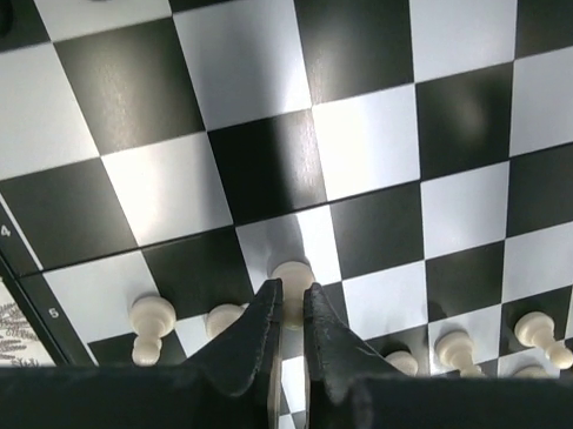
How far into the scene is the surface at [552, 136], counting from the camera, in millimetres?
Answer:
Around 152 mm
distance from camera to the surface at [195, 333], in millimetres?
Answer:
Around 169 mm
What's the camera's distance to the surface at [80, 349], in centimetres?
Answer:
Around 16.5 cm
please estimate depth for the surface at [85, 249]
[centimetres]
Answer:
Around 14.8 cm
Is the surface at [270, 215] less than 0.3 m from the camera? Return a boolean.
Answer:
True
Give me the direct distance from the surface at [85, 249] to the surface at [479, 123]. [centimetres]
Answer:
Around 13.2 cm
